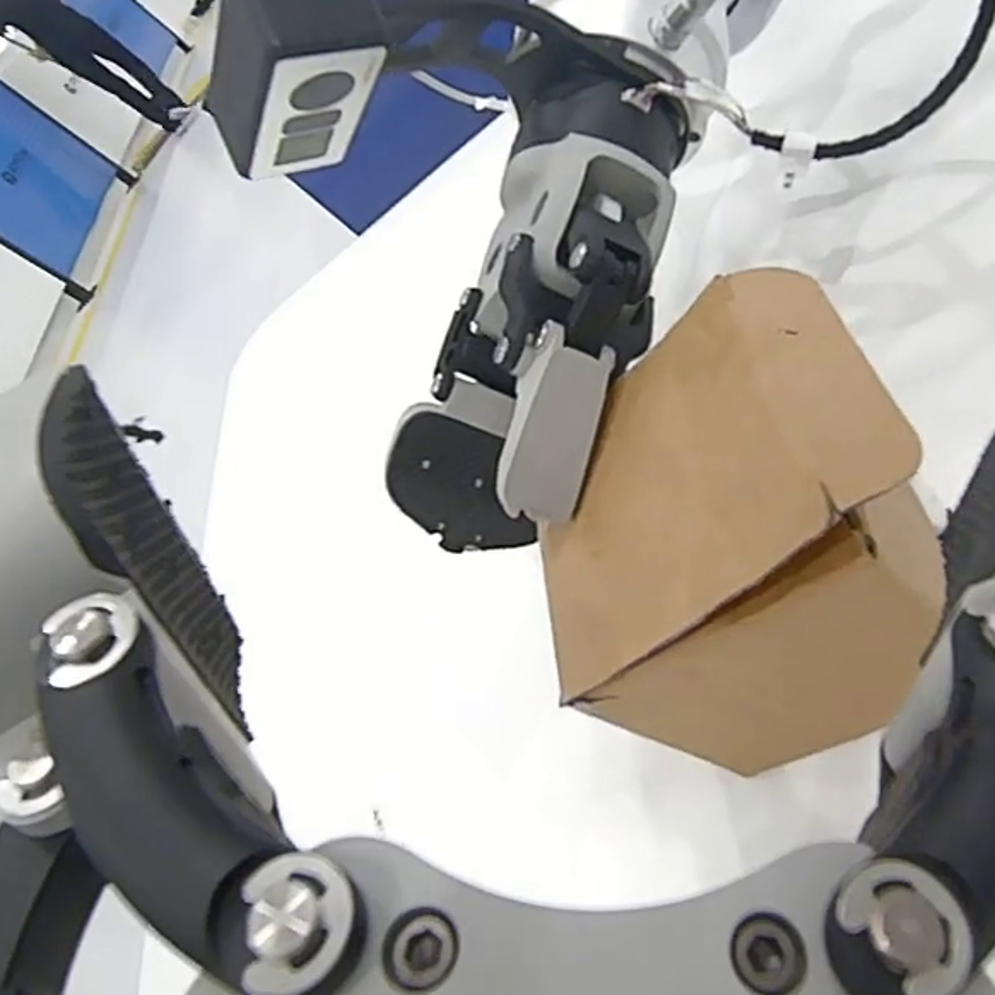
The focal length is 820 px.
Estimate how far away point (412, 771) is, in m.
0.309
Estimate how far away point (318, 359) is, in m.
0.552
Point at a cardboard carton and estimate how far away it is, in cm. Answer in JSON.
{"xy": [746, 585], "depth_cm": 16.2}
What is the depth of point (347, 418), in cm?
48.4
